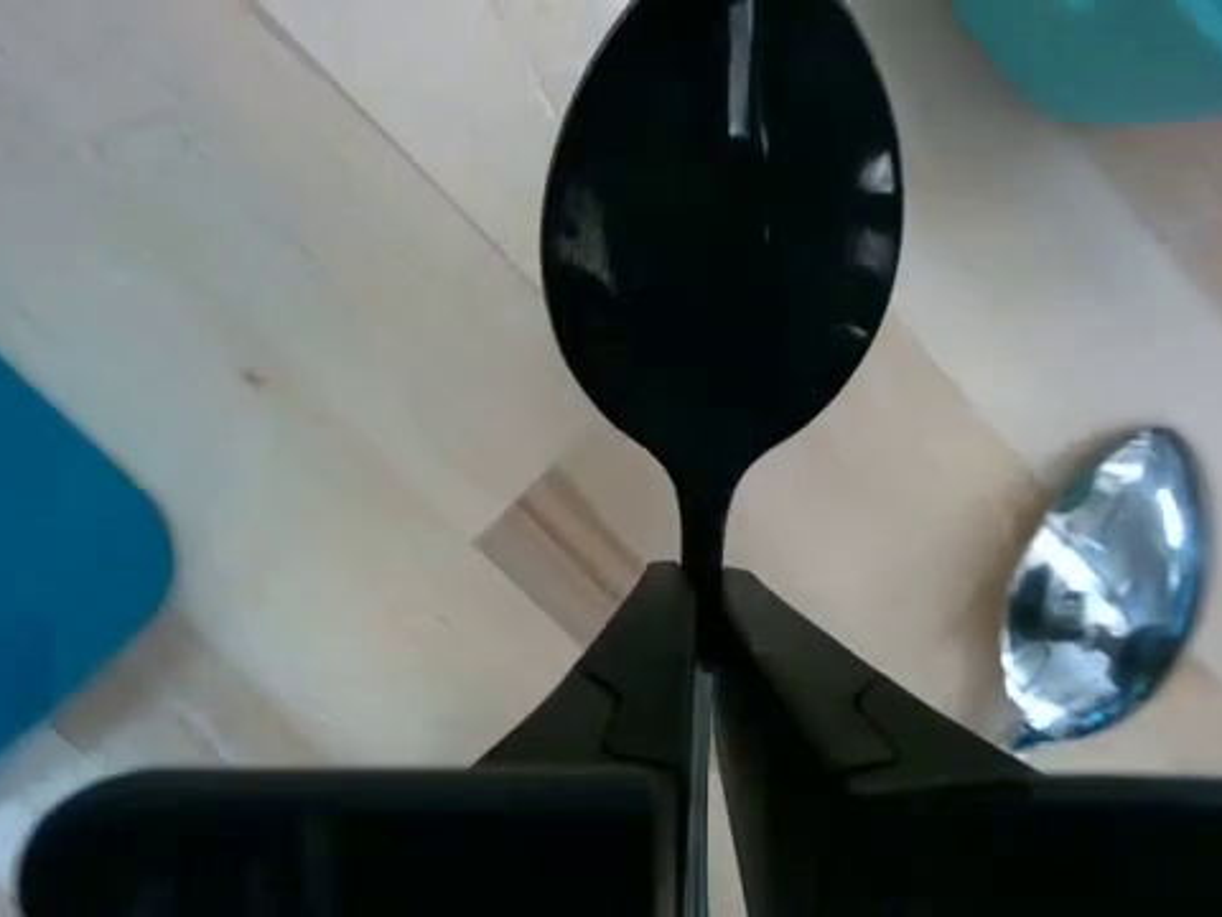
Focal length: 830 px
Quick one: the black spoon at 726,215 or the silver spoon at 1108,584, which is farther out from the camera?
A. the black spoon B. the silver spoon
B.
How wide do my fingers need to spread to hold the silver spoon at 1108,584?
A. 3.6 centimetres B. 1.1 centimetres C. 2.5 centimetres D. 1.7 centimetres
A.
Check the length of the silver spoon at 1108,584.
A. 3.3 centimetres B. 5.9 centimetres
B.
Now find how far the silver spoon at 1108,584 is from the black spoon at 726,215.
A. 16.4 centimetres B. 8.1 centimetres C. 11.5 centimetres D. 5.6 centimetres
C.
